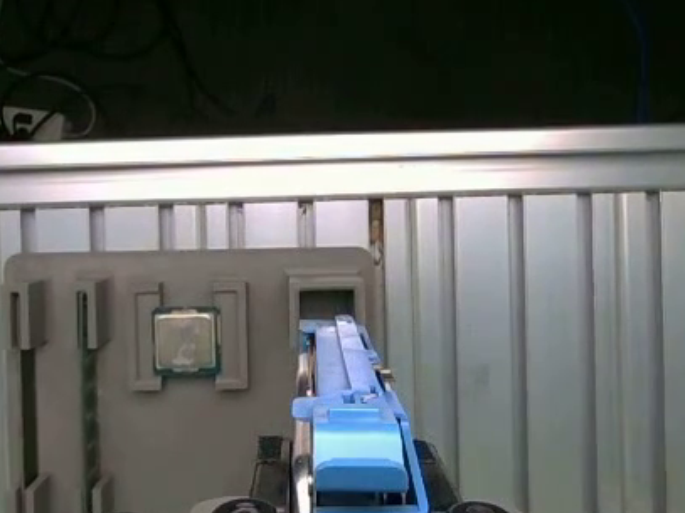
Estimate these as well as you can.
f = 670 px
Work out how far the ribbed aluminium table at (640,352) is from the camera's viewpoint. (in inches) about 15.7 in
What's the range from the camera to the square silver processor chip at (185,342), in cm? about 36.0 cm
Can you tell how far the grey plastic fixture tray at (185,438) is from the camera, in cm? about 37.5 cm
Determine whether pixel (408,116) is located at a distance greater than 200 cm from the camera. no
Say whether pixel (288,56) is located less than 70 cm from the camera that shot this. no
